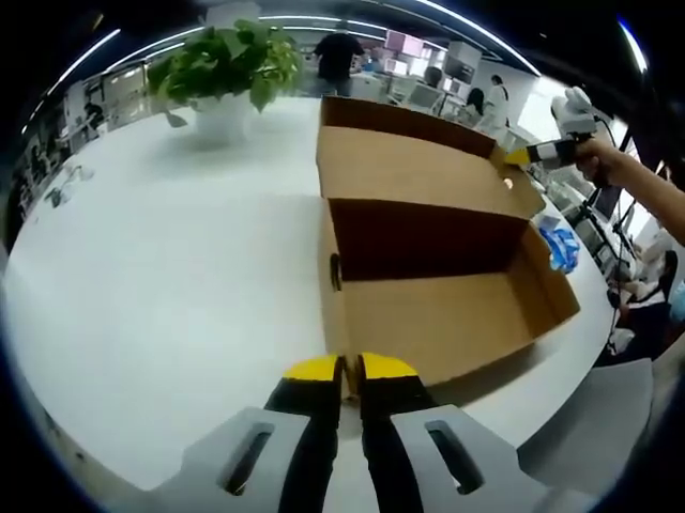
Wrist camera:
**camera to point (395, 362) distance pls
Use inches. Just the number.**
3.8

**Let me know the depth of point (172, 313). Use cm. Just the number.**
17.5

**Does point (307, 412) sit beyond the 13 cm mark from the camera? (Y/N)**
N.

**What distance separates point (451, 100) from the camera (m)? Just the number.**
2.879

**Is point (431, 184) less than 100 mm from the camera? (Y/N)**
N.

